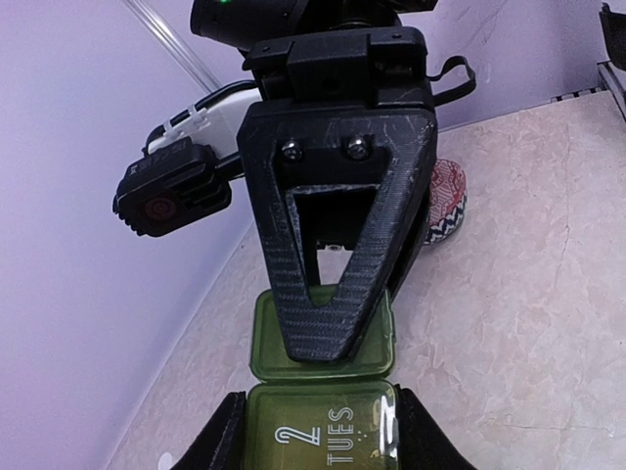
How much space is there between your fingertips and the lid @ (318, 426)? -> 0.016 metres.
